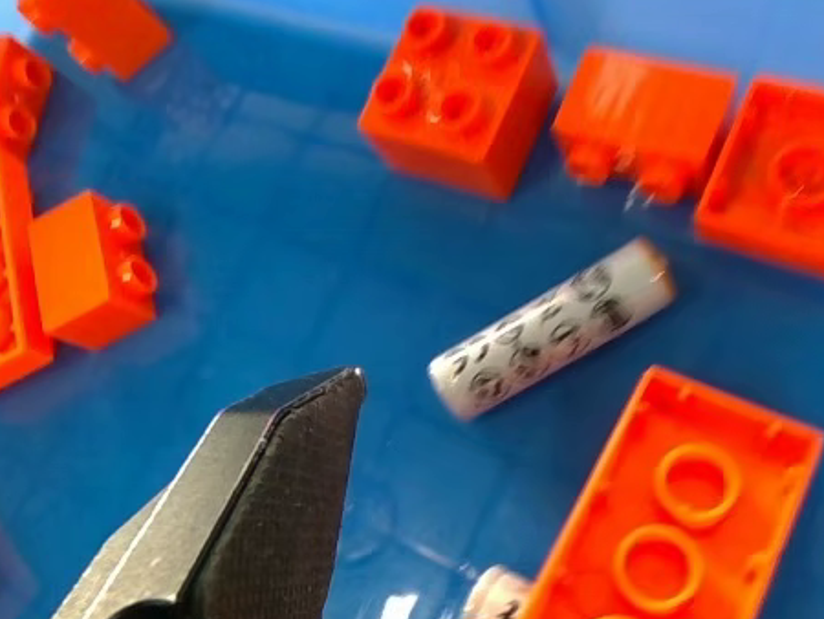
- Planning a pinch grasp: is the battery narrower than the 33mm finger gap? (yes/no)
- yes
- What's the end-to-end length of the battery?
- 49mm
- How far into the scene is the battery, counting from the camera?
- 136mm
